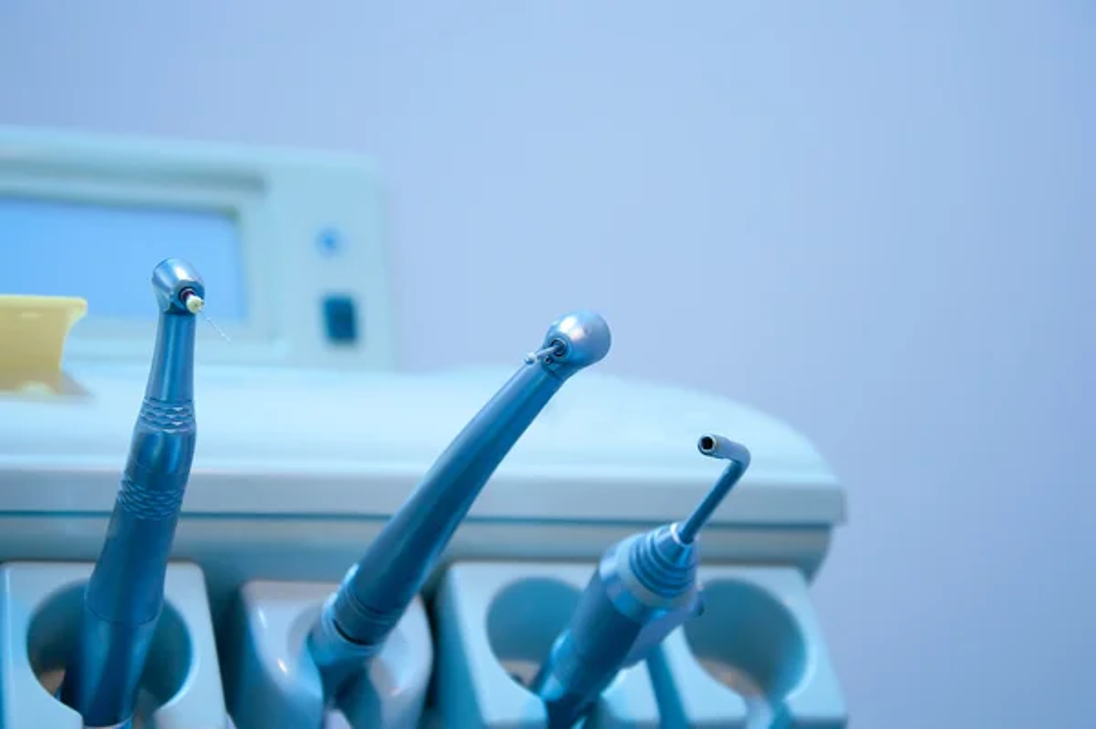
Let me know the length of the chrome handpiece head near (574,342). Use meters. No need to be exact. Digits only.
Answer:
0.02
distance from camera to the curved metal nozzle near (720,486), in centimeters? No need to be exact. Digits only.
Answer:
48
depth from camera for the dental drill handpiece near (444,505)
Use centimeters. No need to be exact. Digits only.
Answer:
48
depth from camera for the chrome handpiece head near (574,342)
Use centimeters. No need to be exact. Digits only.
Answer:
46
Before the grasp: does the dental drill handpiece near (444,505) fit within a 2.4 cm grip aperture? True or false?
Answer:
true
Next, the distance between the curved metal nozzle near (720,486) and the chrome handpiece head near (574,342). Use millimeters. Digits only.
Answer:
54
